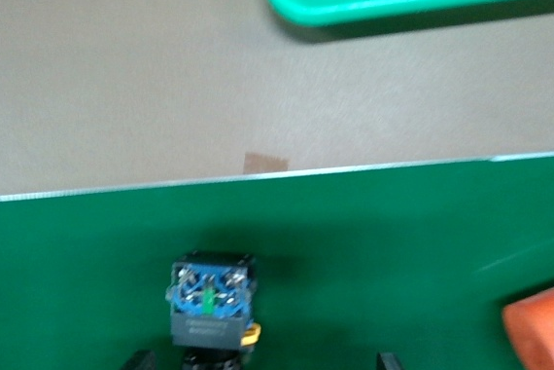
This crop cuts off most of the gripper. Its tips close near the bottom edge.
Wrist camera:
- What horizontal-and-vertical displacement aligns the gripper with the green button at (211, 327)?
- 1.1 inches left and 0.5 inches up should do it.
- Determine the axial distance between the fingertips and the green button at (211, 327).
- Close to 0.4 inches.
